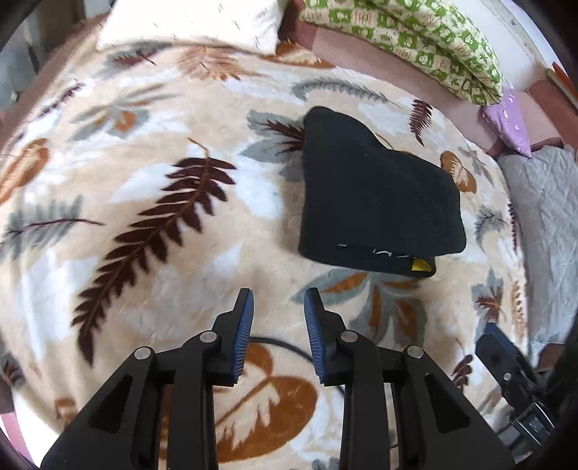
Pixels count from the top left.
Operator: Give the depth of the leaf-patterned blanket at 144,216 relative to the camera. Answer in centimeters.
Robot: Depth: 16.6 cm.
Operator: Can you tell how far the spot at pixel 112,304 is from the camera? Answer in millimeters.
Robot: The camera is 131 mm from the spot at pixel 112,304.
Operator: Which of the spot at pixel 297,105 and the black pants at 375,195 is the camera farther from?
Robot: The spot at pixel 297,105, I'd say.
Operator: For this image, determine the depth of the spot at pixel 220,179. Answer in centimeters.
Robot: Maybe 19.9 cm.
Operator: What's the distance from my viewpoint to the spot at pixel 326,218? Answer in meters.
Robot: Approximately 0.151 m.
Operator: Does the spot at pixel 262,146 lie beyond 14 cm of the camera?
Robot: yes
